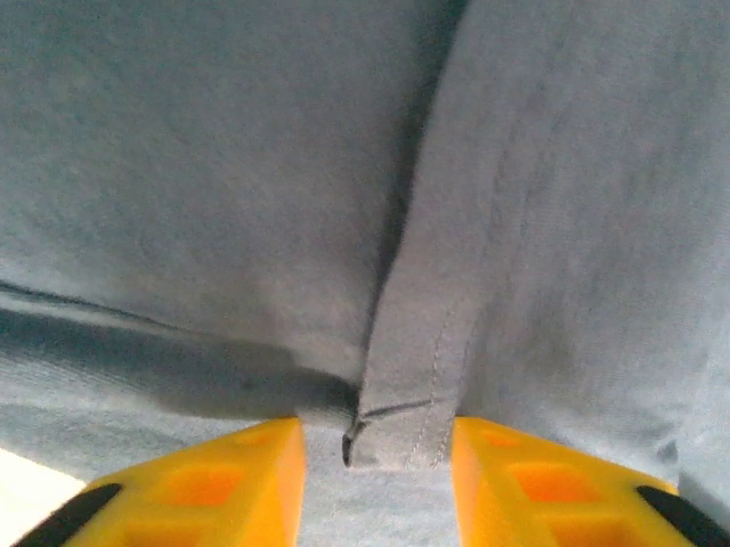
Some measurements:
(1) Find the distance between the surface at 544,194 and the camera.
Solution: The surface at 544,194 is at a depth of 3.0in.
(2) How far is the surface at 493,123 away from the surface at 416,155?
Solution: Straight-line distance, the surface at 493,123 to the surface at 416,155: 0.5in.
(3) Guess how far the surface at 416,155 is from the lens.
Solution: Looking through the camera, the surface at 416,155 is about 2.7in away.
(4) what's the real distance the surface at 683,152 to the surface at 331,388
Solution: The distance from the surface at 683,152 to the surface at 331,388 is 3.0in.
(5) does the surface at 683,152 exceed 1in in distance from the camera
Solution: Yes.
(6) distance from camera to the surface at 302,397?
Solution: The distance from the camera to the surface at 302,397 comes out to 3.6in.
